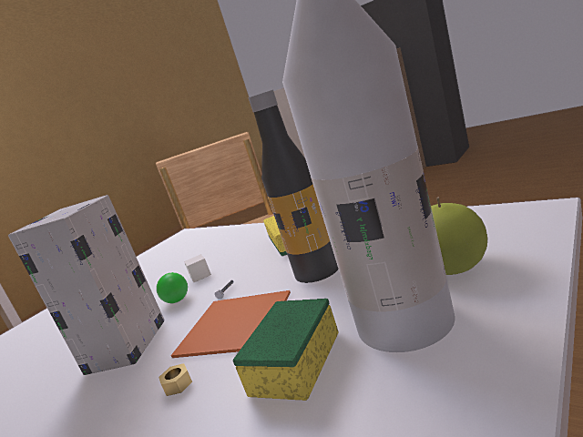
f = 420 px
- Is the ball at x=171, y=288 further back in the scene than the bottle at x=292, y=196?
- yes
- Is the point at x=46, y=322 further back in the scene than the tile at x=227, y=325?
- yes
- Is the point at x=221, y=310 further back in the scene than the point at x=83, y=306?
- yes
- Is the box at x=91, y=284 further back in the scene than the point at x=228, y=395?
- yes
